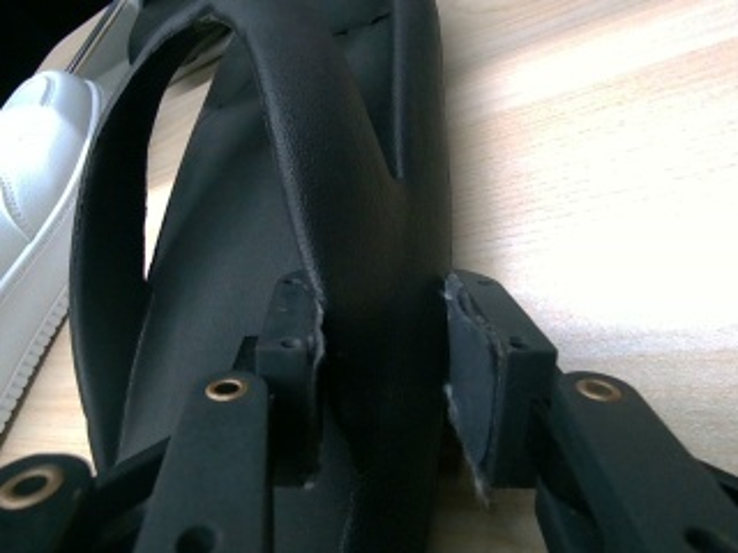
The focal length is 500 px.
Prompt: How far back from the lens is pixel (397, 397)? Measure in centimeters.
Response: 8.7 cm

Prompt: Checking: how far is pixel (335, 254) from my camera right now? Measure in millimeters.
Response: 87 mm

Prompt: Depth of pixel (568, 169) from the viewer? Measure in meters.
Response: 0.132 m

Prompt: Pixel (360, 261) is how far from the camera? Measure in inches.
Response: 3.5 in

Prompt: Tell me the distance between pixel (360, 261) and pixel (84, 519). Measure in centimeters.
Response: 5.5 cm

